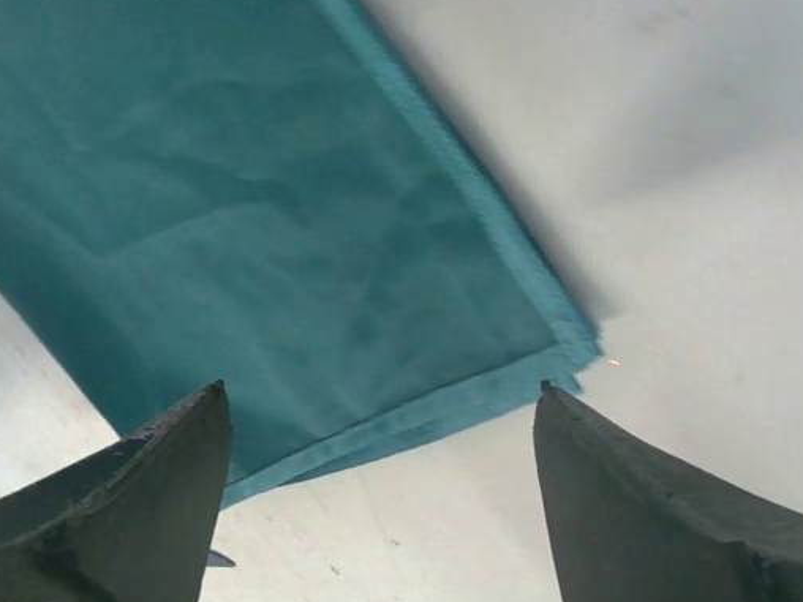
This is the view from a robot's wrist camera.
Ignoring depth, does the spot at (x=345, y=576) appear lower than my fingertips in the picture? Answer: Yes.
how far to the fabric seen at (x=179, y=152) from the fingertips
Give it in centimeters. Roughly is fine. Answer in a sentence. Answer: Right now, the fabric seen at (x=179, y=152) is 13 centimeters from the gripper tips.
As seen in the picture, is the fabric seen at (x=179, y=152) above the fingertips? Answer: Yes.
